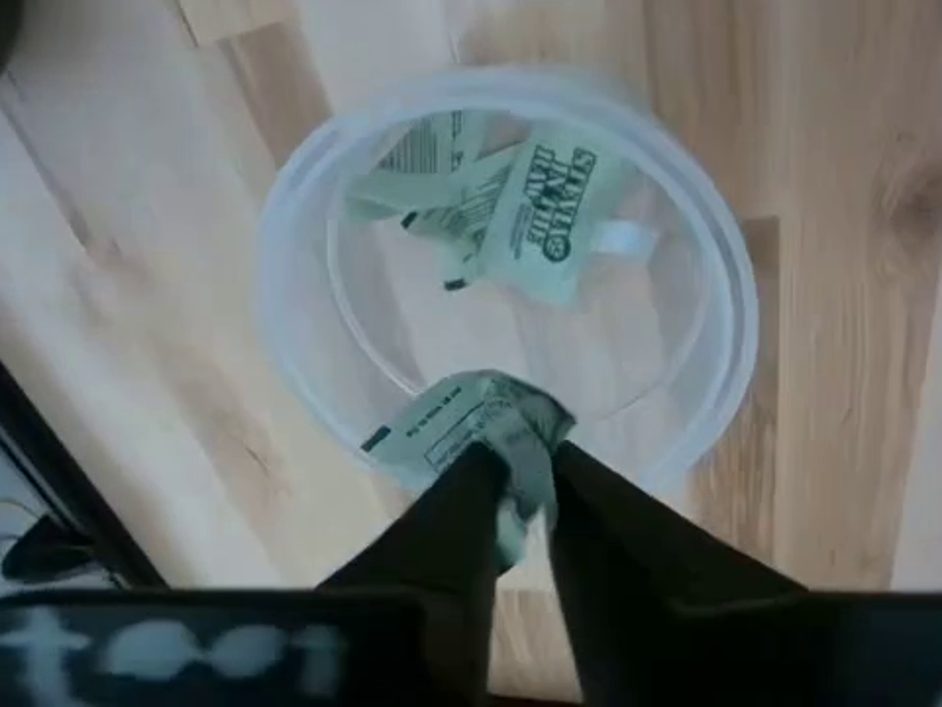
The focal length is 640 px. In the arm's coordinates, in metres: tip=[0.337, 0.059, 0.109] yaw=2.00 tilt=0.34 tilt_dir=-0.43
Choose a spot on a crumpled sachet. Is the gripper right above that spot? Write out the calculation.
Crumpled sachet: at (468, 425)
Spot straight below the gripper: (588, 246)
Error right in the image: about -0.011 m
Error up in the image: about 0.007 m, after correcting for the viewing angle (in raw pixels, the point is below the landing spot)
Image right, in the arm's axes = (cos(yaw), sin(yaw)) = (cos(2.00), sin(2.00)) = (-0.416, 0.909)
Image up, in the arm's axes = (-sin(yaw), cos(yaw)) = (-0.909, -0.416)
Move = error right * image right + error up * image up = -0.011 * (-0.416, 0.909) + 0.007 * (-0.909, -0.416) = (-0.002, -0.013) m
Target = tip + move = (0.337, 0.059) + (-0.002, -0.013) = (0.335, 0.046) m
Length of the move = sqrt((-0.002)^2 + (-0.013)^2) = 0.013 m
Lined up (within 0.02 m)? 0.013 < 0.02, so yes
